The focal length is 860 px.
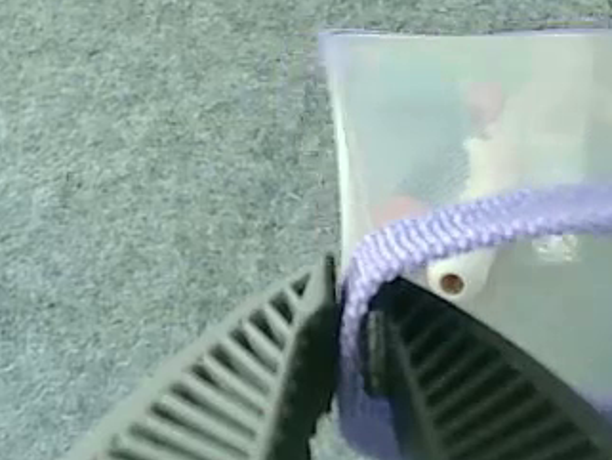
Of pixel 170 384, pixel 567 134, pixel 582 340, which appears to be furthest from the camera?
pixel 567 134

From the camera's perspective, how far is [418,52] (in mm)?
307

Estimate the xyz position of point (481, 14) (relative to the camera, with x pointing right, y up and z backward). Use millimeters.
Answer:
(67, 83, -320)

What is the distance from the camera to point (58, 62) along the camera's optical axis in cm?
34.7

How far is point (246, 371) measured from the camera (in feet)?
0.365

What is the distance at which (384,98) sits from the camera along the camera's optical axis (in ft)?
0.965

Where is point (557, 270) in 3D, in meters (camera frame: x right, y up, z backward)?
(0.073, -0.012, -0.248)

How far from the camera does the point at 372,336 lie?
4.96 inches

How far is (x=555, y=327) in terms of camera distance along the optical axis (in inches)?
9.52

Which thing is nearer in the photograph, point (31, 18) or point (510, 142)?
point (510, 142)

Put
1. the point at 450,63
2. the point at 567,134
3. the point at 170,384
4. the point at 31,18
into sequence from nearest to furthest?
the point at 170,384 < the point at 567,134 < the point at 450,63 < the point at 31,18

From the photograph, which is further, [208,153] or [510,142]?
[208,153]

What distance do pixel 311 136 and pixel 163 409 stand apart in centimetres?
21.3

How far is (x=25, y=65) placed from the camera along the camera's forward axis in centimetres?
34.9

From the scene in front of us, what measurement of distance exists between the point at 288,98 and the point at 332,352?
0.202 meters

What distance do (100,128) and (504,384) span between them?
25.1 cm

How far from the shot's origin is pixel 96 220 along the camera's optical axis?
0.313 metres

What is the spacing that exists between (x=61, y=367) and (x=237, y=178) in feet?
0.271

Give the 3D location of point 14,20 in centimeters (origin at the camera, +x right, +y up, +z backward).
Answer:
(-11.8, 8.6, -36.0)

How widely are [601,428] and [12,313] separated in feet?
0.804

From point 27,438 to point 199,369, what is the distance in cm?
19.2

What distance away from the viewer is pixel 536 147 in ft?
0.880
